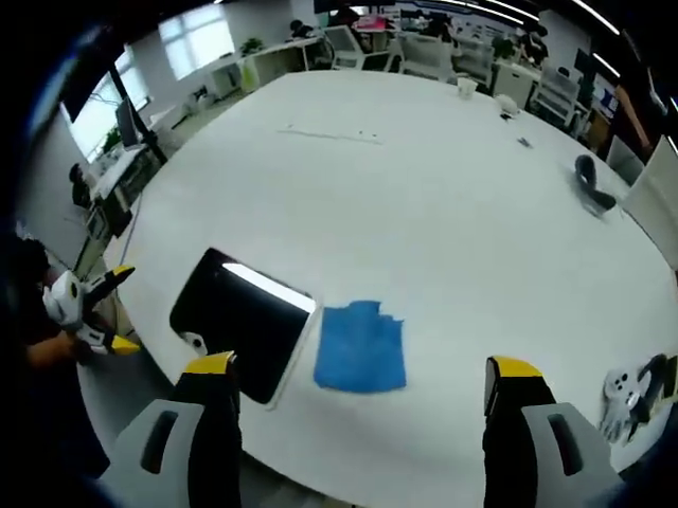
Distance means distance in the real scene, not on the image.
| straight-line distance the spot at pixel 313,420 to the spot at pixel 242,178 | 460 millimetres |
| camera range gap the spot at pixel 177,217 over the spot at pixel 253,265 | 77 millimetres |
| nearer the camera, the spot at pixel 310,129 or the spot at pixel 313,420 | The spot at pixel 313,420 |
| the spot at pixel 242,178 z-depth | 416 millimetres |
